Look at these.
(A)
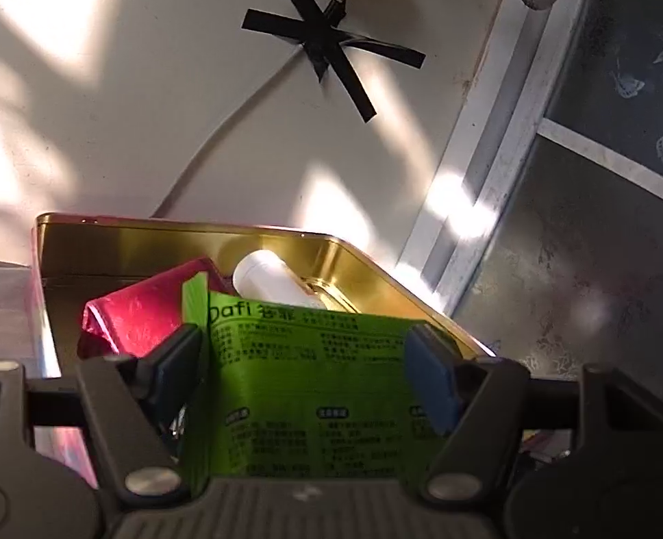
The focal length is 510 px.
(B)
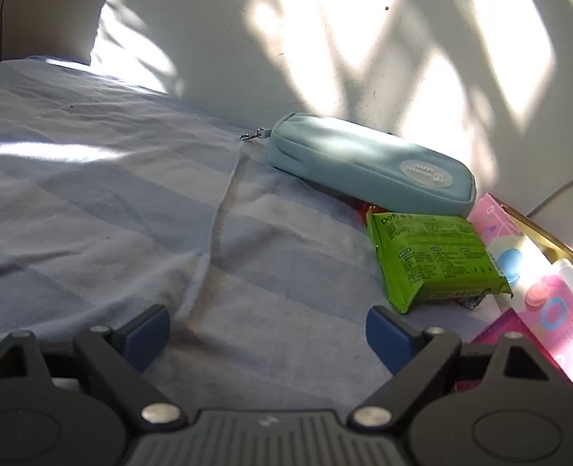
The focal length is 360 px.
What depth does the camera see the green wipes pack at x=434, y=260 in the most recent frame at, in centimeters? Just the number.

25.2

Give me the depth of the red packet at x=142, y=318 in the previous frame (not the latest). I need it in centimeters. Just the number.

28.1

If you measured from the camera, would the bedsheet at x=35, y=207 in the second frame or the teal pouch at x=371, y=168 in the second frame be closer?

bedsheet

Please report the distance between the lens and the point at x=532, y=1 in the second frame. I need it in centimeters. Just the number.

32.2

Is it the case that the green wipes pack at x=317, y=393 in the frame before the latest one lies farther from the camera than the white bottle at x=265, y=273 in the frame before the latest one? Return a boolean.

False

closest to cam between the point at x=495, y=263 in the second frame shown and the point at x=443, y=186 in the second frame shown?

point at x=495, y=263 in the second frame shown

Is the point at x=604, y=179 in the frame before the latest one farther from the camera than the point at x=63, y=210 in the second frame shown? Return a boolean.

True

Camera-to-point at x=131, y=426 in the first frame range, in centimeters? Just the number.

7.5

